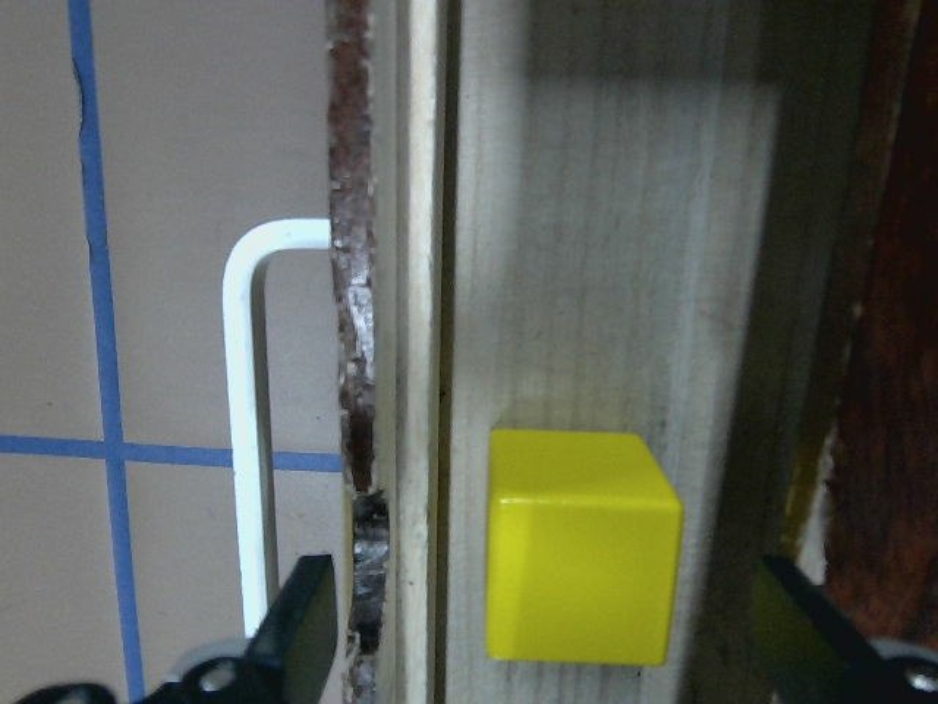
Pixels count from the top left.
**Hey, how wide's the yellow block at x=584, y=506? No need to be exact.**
Just about 5 centimeters.

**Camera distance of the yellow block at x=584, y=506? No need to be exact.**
It's 17 centimeters away.

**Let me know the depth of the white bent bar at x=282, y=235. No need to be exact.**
The camera is 16 centimeters from the white bent bar at x=282, y=235.

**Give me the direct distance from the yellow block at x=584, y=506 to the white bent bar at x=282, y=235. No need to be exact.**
~10 centimeters

